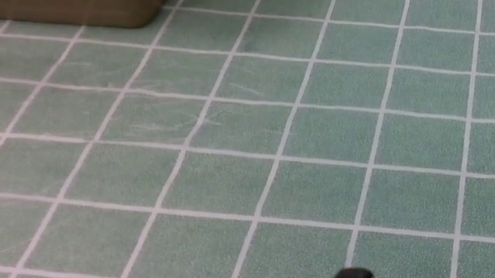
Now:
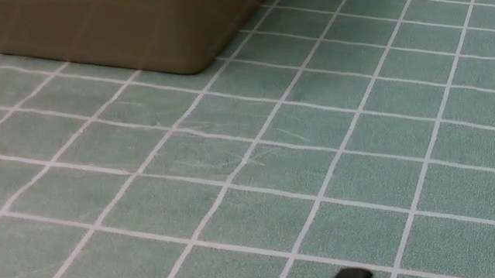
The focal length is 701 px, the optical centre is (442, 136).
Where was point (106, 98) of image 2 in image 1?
[54, 59]
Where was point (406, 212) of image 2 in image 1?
[364, 167]
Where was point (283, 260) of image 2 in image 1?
[247, 224]
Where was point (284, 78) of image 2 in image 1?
[234, 26]
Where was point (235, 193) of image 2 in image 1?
[194, 156]
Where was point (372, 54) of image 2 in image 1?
out of view
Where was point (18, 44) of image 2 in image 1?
out of view
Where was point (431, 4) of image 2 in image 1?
out of view
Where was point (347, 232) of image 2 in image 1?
[308, 191]
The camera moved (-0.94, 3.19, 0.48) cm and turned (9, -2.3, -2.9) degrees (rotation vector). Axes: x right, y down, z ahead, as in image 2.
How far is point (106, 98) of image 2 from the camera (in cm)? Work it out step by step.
Match in image 1: (54, 59)
Lens distortion: small
With the camera's turn undone = (54, 59) rotated by (-9, 2.3, 2.9) degrees = (94, 152)
Parallax in y = 152 − 98 = 54 px
Pixels from centre = 152 − 136 = 16 px
Depth = (focal length × move down − pixels from centre × move ahead) ÷ parallax = (701 × 3.19 − 16 × 0.48) ÷ 54 = (2236.19 − 7.68) ÷ 54 = 2228.51 ÷ 54 = 41.3 cm
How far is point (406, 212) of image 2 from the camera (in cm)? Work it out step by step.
Match in image 1: (364, 167)
Lens distortion: small
With the camera's turn undone = (364, 167) rotated by (-9, 2.3, 2.9) degrees = (387, 275)
Parallax in y = 275 − 212 = 63 px
Pixels from centre = 275 − 136 = 139 px
Depth = (focal length × move down − pixels from centre × move ahead) ÷ parallax = (701 × 3.19 − 139 × 0.48) ÷ 63 = (2236.19 − 66.72) ÷ 63 = 2169.47 ÷ 63 = 34.4 cm
